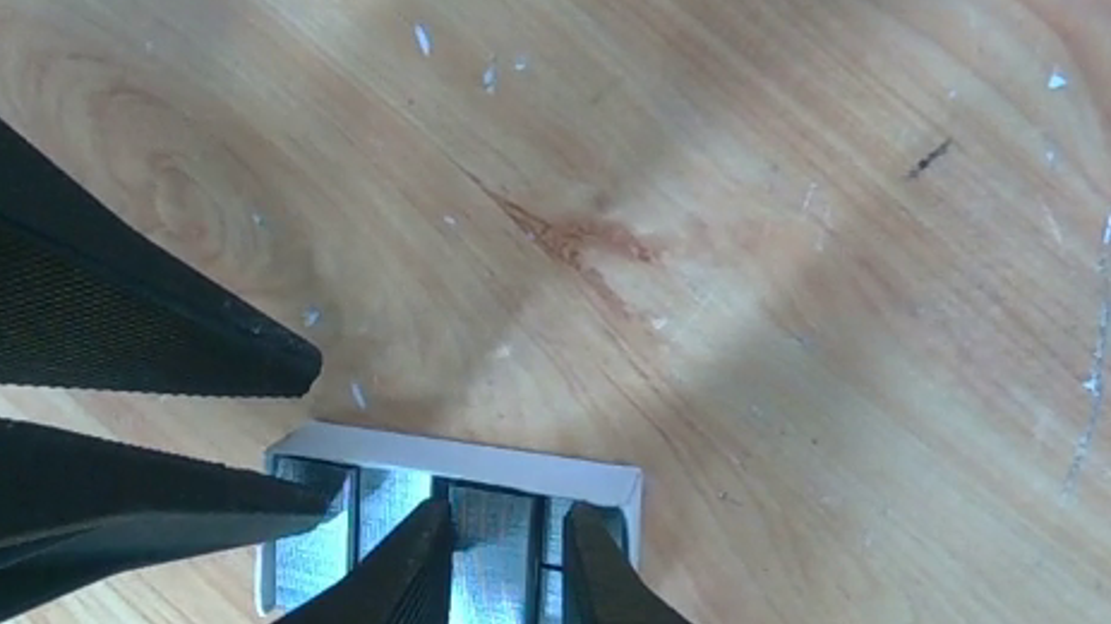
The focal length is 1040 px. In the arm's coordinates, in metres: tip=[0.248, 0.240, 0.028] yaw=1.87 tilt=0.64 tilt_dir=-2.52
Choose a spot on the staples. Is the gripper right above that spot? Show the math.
Staples: at (502, 567)
Going straight down, the gripper lands at: (505, 520)
Error right in the picture ~ 0.000 m
Error up in the picture ~ -0.007 m
Picture right, in the arm's axes = (cos(yaw), sin(yaw)) = (cos(1.87), sin(1.87)) = (-0.295, 0.956)
Picture up, in the arm's axes = (-sin(yaw), cos(yaw)) = (-0.956, -0.295)
Move = error right * picture right + error up * picture up = 0.000 * (-0.295, 0.956) + (-0.007) * (-0.956, -0.295) = (0.007, 0.002) m
Goal = tip + move = (0.248, 0.240) + (0.007, 0.002) = (0.255, 0.242) m
Length of the move = sqrt(0.007**2 + 0.002**2) = 0.007 m
Lined up (within 0.02 m)? 0.007 < 0.02, so yes
